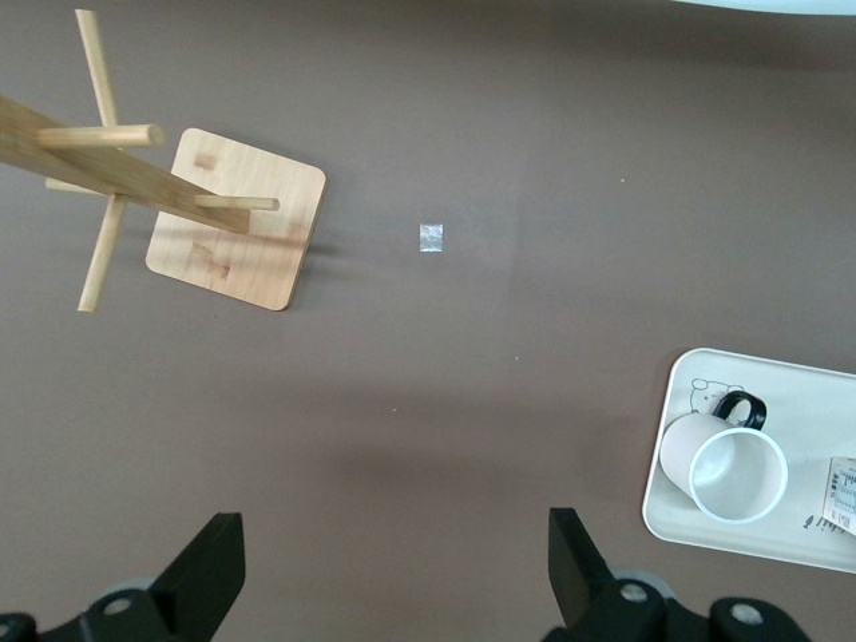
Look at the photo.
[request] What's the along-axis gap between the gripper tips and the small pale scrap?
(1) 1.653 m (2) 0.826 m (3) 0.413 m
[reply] (3)
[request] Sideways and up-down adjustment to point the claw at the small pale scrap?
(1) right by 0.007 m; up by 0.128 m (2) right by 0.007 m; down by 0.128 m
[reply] (1)
